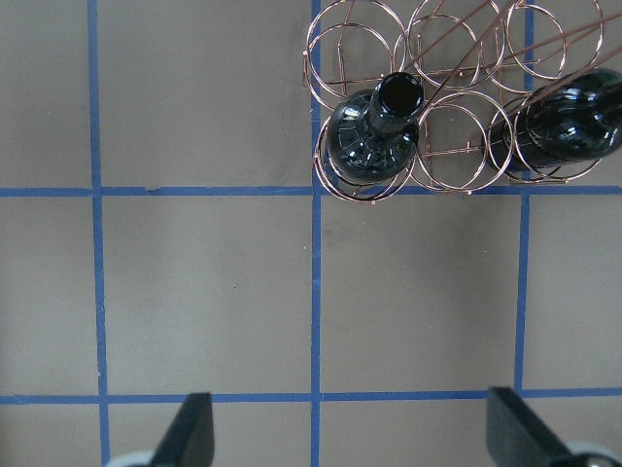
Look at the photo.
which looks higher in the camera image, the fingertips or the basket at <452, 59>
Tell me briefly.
In the camera image, the basket at <452, 59> appears higher than the fingertips.
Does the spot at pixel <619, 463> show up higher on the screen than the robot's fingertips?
No.
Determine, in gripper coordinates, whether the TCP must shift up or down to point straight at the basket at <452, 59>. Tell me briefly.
The gripper should go up.
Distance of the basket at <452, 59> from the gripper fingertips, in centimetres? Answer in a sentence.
From the end effector fingertips to the basket at <452, 59> it is 44.1 centimetres.
